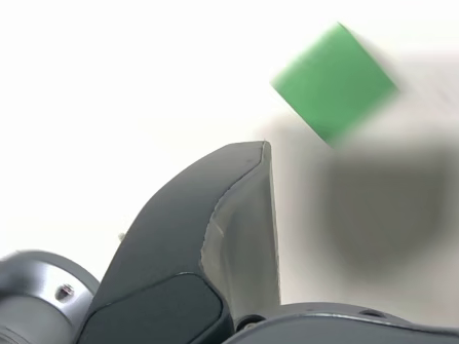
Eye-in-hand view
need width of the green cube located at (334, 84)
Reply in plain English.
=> Edge to edge, the green cube located at (334, 84) spans 3.9 centimeters.
